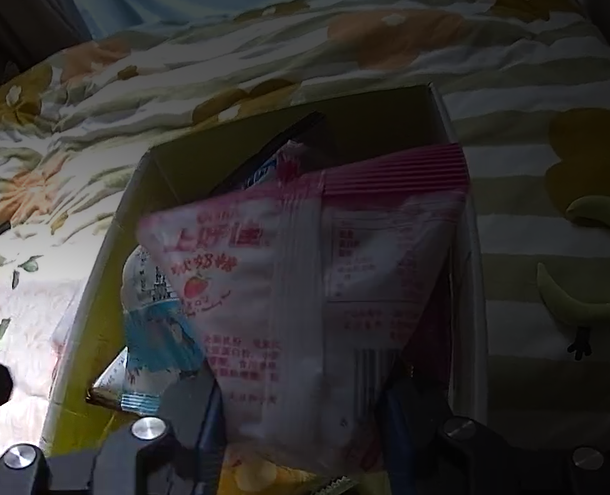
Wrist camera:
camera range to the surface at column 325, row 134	0.27 m.
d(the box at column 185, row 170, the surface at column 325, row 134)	0.15 m.
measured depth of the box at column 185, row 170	0.37 m.
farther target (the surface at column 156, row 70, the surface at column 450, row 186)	The surface at column 156, row 70.
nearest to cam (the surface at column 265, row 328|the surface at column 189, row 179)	The surface at column 265, row 328.
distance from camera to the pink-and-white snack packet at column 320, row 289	0.10 m.
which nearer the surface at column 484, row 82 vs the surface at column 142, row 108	The surface at column 484, row 82.
